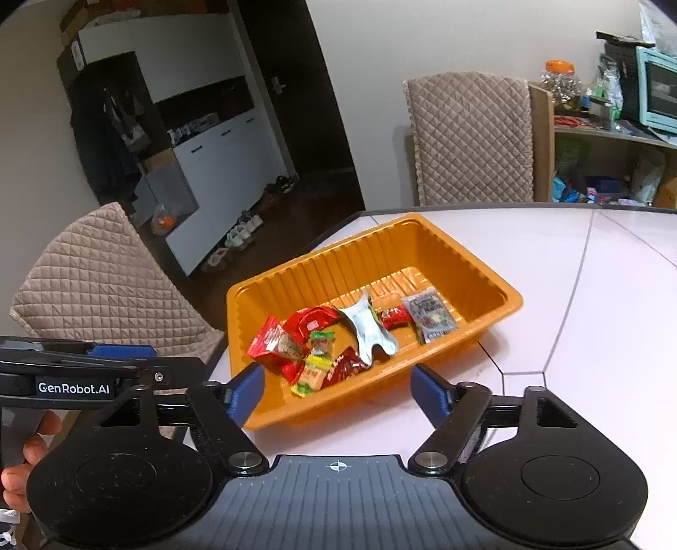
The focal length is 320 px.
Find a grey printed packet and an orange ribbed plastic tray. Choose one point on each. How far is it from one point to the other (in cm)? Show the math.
Grey printed packet: at (432, 315), depth ≈ 32.7 cm
Orange ribbed plastic tray: at (504, 292), depth ≈ 26.9 cm
Difference across the image ≈ 6.1 cm
Depth difference = 32.7 − 26.9 = 5.8 cm
Total distance = √(difference across the image² + depth difference²) = √(6.1² + 5.8²) = 8.4 cm
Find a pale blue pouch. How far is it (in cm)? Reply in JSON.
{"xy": [368, 330], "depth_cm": 33.3}
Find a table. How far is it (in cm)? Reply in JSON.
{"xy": [536, 261], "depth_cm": 38.0}
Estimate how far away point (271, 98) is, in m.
2.66
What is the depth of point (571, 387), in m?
0.24
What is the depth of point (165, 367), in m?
0.16
